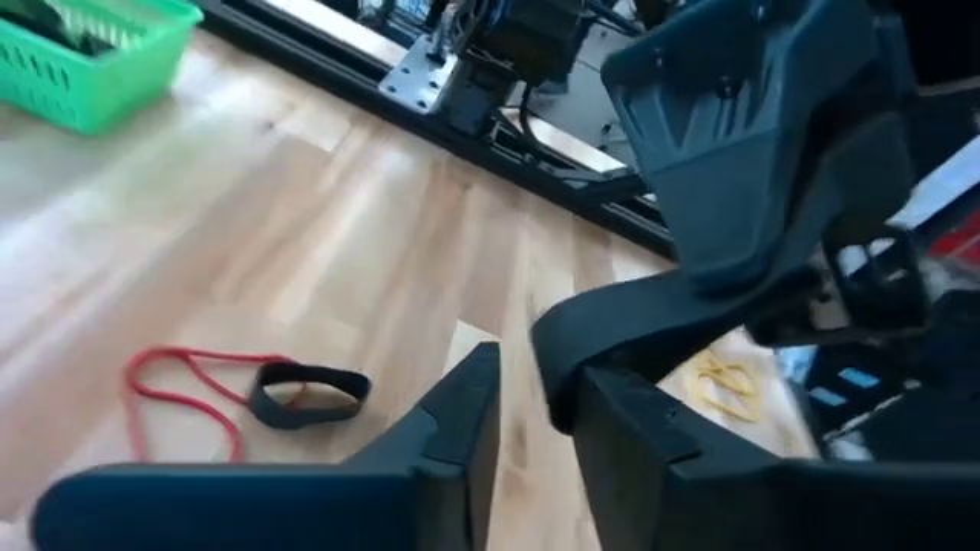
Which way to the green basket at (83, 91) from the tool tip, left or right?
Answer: Left
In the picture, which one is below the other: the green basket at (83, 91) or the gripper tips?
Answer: The gripper tips
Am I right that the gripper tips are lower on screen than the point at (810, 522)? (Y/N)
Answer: N
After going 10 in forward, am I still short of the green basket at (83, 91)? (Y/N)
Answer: N
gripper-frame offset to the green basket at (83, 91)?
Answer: 9.2 in left, 2.4 in up, 7.4 in forward
